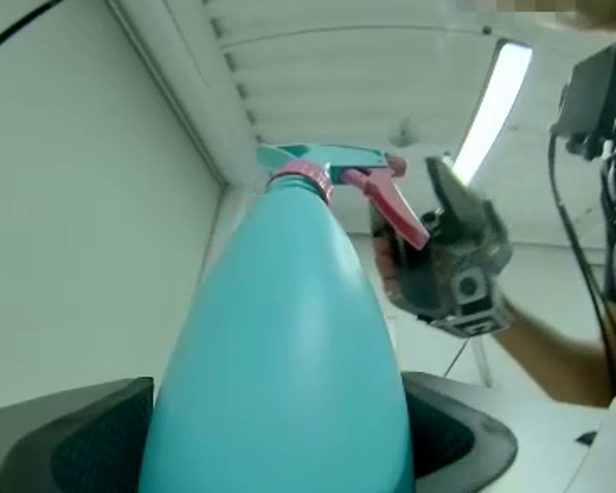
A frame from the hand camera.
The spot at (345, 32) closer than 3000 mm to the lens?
yes
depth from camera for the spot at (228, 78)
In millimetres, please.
1511 mm
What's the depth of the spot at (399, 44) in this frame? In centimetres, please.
129.0 cm
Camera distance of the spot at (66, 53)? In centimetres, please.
60.5 cm
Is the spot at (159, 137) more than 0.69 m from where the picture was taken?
yes
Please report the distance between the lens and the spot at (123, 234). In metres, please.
1.068 m
